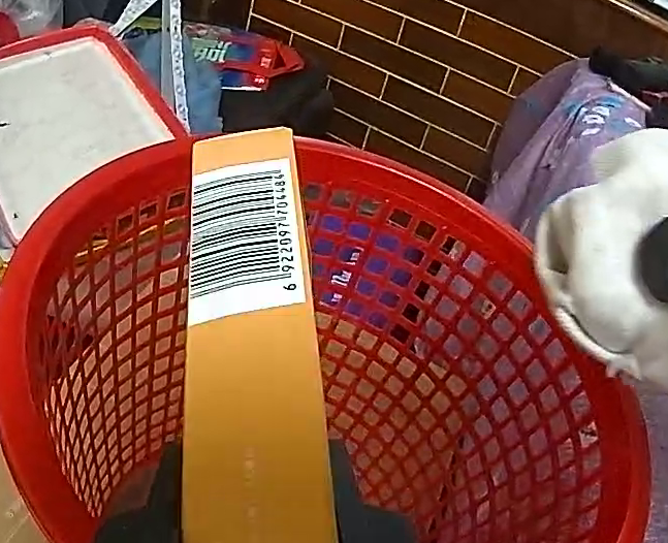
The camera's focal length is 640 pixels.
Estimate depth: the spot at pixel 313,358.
10.6 cm

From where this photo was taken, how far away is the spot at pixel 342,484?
10.1 cm

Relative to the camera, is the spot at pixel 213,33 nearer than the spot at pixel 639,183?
no

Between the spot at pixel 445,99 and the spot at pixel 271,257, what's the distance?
95.6 cm

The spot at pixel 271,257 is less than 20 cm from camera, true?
yes

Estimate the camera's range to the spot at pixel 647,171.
13.4 cm

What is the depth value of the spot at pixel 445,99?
101.3 cm

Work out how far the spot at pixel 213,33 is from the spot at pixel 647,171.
98.7 cm

